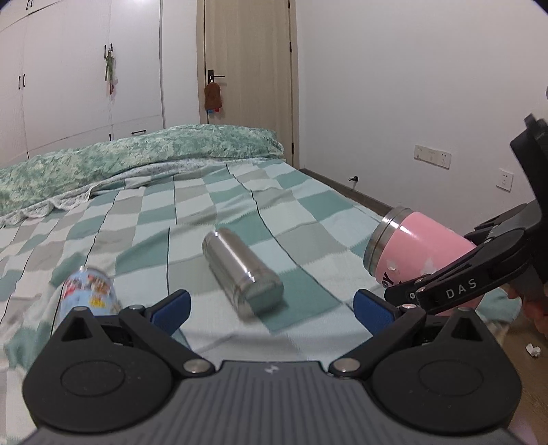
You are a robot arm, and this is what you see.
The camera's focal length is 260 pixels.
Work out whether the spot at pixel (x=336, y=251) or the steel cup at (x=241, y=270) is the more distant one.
I'd go with the spot at pixel (x=336, y=251).
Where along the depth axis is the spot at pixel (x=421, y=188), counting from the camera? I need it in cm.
Somewhere near 134.5cm.
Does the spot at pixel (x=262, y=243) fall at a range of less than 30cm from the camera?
Nope.
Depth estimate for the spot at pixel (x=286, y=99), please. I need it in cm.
Around 217.6cm.
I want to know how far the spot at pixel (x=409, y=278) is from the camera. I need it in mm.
Close to 188mm.
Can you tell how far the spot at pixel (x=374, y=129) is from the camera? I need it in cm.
Roughly 156.9cm.
